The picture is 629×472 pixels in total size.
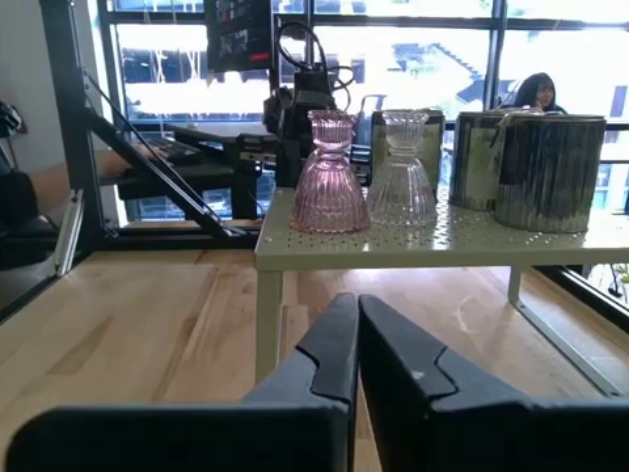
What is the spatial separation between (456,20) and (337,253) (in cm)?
392.1

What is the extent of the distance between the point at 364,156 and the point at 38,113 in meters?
2.176

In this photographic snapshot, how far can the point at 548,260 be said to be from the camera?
0.304 meters

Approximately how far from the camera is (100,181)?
2.379ft

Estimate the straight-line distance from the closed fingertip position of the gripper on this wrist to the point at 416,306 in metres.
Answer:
0.464

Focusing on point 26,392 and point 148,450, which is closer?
point 148,450

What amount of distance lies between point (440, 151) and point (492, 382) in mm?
373

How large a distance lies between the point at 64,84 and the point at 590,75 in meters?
4.301

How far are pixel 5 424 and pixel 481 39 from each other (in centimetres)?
407.5

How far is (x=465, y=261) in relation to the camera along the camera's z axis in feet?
0.986

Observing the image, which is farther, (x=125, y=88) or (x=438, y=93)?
(x=438, y=93)

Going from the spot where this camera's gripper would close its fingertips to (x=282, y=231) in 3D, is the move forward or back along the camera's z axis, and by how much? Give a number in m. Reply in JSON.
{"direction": "forward", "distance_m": 0.240}

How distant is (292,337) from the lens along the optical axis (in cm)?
47.9

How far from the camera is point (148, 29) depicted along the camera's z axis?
3091 millimetres

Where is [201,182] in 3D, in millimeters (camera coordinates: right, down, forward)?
(-313, -147, 1182)

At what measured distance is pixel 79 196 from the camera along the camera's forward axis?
707 mm

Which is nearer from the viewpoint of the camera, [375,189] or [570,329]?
[375,189]

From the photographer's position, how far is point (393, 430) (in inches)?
2.88

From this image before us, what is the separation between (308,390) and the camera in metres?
0.060

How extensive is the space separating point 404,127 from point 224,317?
30.8 cm

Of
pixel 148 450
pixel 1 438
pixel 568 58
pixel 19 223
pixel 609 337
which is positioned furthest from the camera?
pixel 568 58

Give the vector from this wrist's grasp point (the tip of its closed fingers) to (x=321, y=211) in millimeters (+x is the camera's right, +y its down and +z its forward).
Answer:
(-7, -38, 239)

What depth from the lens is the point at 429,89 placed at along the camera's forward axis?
370.5 centimetres

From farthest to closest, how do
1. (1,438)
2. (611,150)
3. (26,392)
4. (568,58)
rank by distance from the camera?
(568,58) > (611,150) > (26,392) > (1,438)

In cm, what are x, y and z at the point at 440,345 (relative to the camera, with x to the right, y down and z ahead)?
(2.3, 2.0, 7.5)

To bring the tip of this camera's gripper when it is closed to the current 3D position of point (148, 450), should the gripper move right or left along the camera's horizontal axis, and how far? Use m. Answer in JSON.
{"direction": "left", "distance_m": 0.027}

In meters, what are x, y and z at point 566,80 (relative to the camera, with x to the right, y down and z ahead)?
(2.227, -1.371, 3.674)
